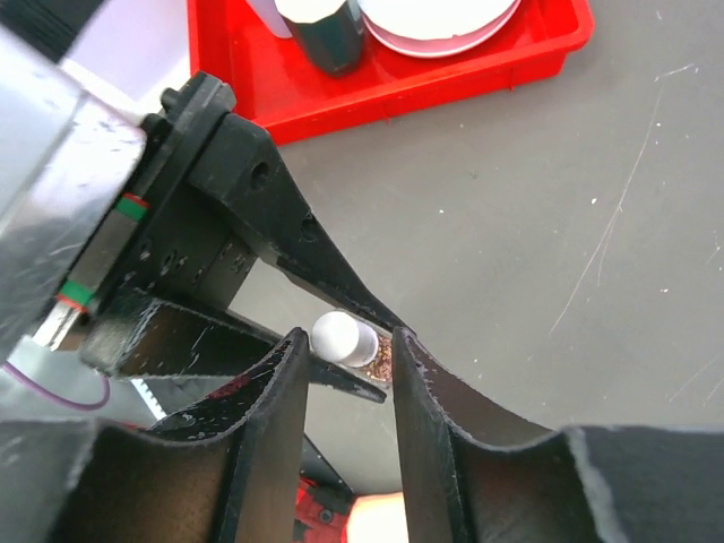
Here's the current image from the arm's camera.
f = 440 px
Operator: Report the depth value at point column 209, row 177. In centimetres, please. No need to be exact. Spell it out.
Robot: eleven centimetres
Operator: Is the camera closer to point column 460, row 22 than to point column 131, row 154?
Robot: no
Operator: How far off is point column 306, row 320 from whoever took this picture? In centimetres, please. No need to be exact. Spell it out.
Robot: fifty-two centimetres
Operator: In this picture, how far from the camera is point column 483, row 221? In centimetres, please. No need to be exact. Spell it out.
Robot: forty-nine centimetres
